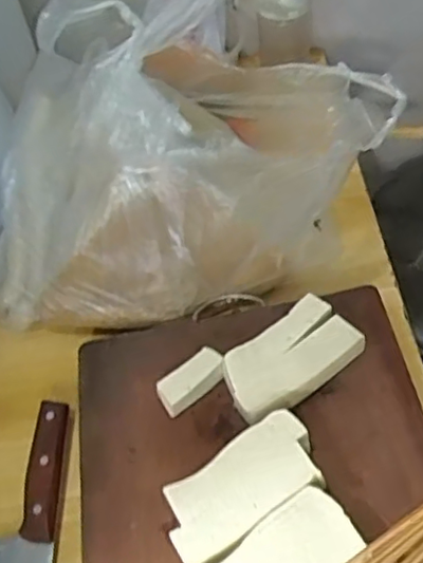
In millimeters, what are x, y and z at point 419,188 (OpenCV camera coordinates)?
(355, -159, 1102)

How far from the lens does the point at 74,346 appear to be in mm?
706

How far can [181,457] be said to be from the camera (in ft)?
1.88

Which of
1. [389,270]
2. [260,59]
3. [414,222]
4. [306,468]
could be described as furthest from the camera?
[414,222]

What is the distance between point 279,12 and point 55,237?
1.452 feet

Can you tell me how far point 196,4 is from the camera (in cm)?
55.2

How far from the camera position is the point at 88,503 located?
0.57m

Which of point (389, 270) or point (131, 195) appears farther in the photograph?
point (389, 270)

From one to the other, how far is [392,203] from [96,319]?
0.61m

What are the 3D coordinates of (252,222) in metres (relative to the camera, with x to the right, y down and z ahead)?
(0.037, -0.052, 0.582)

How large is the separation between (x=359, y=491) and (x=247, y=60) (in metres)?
0.63

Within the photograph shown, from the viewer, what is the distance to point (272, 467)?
511 millimetres

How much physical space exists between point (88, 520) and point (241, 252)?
0.874 ft

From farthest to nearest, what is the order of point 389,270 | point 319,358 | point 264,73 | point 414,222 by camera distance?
point 414,222 → point 389,270 → point 264,73 → point 319,358

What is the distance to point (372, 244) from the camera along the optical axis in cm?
74.9

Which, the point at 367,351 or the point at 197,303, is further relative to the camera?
the point at 197,303

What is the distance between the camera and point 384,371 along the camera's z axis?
590 mm

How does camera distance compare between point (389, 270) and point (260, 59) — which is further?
point (260, 59)

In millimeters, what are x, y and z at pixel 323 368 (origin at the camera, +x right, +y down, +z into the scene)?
(100, 77, 584)

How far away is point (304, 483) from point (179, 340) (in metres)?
0.19

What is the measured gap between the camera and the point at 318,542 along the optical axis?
47.6cm

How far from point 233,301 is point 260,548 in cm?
27.7

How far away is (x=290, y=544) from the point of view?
0.48 meters
